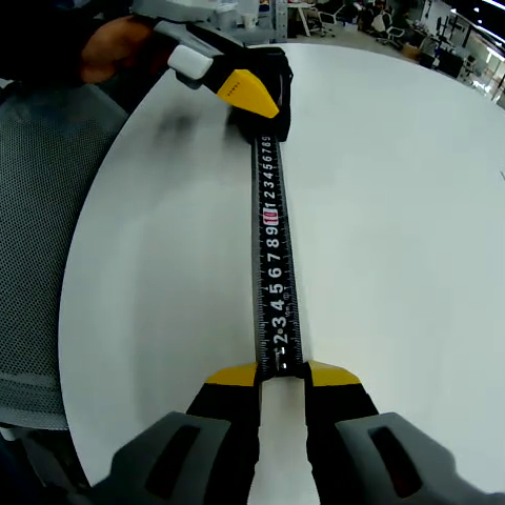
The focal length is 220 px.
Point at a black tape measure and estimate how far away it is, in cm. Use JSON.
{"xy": [275, 295], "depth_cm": 12.2}
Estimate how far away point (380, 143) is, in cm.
19.3
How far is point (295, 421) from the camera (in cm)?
11.1
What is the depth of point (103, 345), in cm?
12.8
